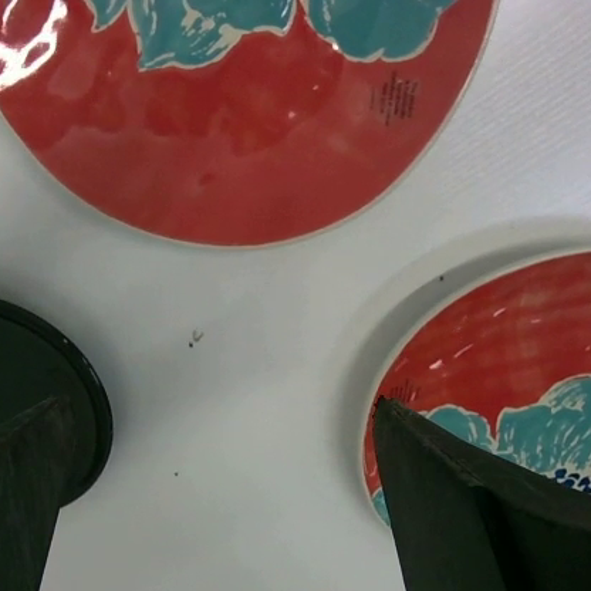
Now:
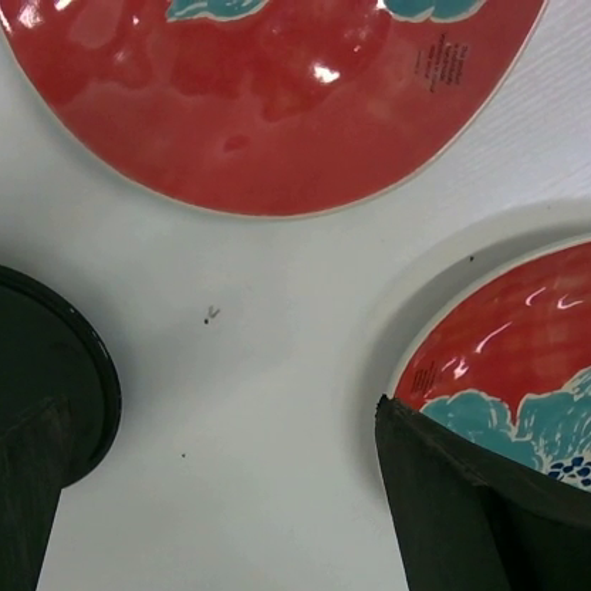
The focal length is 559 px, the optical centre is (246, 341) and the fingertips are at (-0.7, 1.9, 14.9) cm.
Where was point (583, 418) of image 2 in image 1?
[562, 430]
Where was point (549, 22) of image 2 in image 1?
[495, 55]
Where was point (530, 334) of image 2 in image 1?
[503, 349]
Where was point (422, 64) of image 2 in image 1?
[377, 100]
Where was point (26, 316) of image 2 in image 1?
[21, 345]
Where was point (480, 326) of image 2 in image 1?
[453, 342]
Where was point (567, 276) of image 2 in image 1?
[534, 292]
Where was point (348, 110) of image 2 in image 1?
[311, 144]
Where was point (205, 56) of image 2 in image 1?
[174, 101]
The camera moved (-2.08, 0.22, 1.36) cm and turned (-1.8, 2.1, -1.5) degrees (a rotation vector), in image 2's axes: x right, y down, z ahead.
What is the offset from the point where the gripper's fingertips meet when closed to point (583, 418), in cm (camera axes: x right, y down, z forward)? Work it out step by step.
Match in image 1: (562, 430)
Lens distortion: small
Without the rotation = (562, 430) rotated by (1.8, -2.1, 1.5) degrees = (532, 418)
Disparity in x = 532 - 583 = -51 px
Pixels from centre = 532 - 246 = 286 px
Depth = (focal length * move right - pixels from centre * move ahead) / disparity = (559 * (-2.08) - 286 * 1.36) / (-51) = (-1162.72 - 388.96) / (-51) = -1551.68 / (-51) = 30.4 cm
Right of the camera ≈ 18.5 cm
Down from the camera ≈ 4.2 cm
Offset = (right, down, depth) - fingertips = (18.5, 4.2, 30.4) - (-0.7, 1.9, 14.9) = (19.2, 2.3, 15.5) cm
Between the fingers? no
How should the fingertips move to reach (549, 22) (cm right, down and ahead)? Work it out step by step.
Match in image 1: (495, 55)
Lens distortion: small
Without the rotation = (495, 55) rotated by (1.8, -2.1, 1.5) degrees = (482, 44)
Disparity in x = 482 - 549 = -67 px
Pixels from centre = 482 - 246 = 236 px
Depth = (focal length * move right - pixels from centre * move ahead) / disparity = (559 * (-2.08) - 236 * 1.36) / (-67) = (-1162.72 - 320.96) / (-67) = -1483.68 / (-67) = 22.1 cm
Right of the camera ≈ 12.1 cm
Down from the camera ≈ -12.8 cm
Offset = (right, down, depth) - fingertips = (12.1, -12.8, 22.1) - (-0.7, 1.9, 14.9) = (12.8, -14.7, 7.2) cm
Between the fingers? no
